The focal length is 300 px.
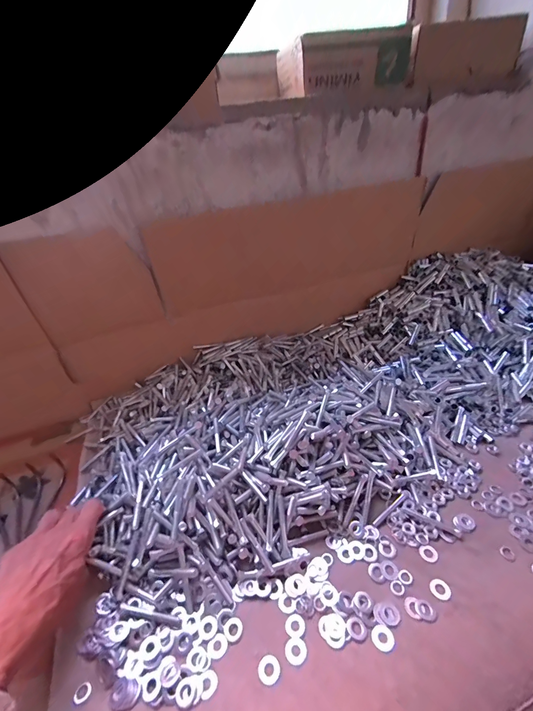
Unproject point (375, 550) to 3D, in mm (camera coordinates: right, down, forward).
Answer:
(111, 200, 309)

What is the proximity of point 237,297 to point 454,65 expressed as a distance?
60.0cm

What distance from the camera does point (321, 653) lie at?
24.9 cm

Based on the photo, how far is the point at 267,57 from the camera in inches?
20.13

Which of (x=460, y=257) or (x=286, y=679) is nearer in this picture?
(x=286, y=679)

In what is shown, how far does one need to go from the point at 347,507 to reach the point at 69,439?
0.427 meters

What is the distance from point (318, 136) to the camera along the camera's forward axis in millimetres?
458

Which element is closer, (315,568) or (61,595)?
(61,595)

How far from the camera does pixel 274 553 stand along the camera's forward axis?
30.9 centimetres

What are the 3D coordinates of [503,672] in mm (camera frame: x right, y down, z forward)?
(184, 246, 234)

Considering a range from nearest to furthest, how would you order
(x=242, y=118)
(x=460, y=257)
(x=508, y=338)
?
(x=242, y=118) → (x=508, y=338) → (x=460, y=257)

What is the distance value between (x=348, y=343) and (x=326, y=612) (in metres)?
0.421

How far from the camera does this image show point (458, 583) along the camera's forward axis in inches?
10.97

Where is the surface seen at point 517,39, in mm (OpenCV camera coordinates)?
(381, -479, 457)

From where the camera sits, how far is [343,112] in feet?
1.504

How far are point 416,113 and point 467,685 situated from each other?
0.703 meters

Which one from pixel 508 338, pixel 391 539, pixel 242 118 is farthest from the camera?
pixel 508 338

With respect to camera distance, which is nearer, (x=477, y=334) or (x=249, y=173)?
(x=249, y=173)

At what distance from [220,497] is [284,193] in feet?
1.498

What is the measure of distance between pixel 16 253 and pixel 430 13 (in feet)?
2.855

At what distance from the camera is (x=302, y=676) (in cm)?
23.8

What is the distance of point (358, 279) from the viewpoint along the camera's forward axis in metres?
0.614

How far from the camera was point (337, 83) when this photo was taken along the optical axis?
17.87 inches
